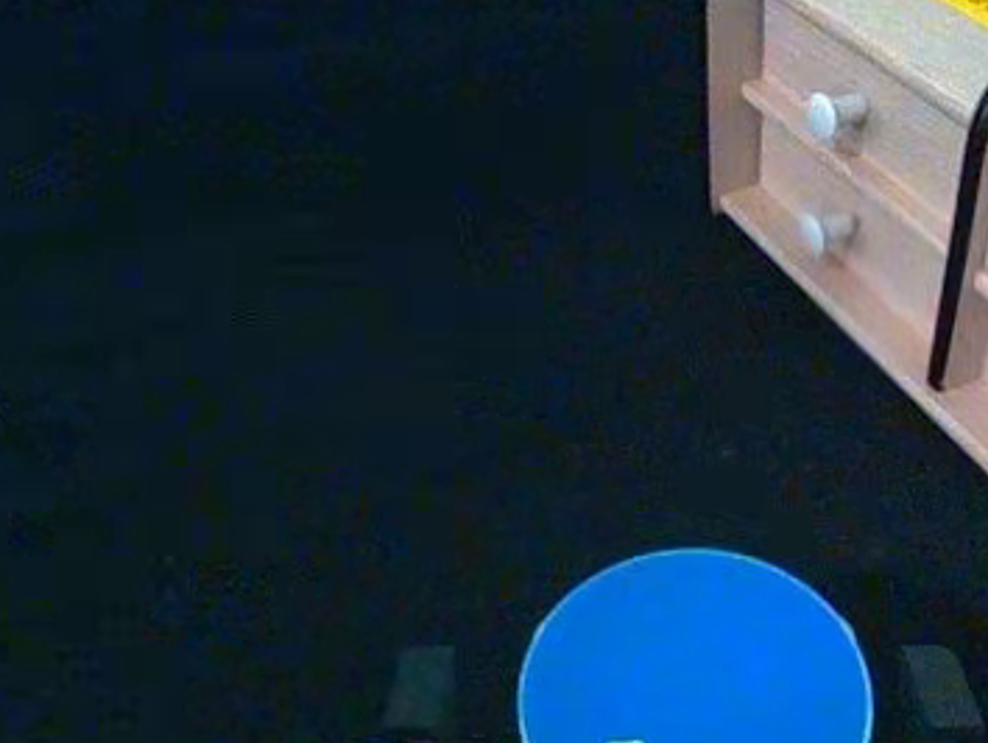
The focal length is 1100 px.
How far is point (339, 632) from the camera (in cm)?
24.4
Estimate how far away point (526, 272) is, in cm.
34.1
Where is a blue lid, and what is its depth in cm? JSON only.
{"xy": [693, 708], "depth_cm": 16.5}
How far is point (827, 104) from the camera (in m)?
0.283
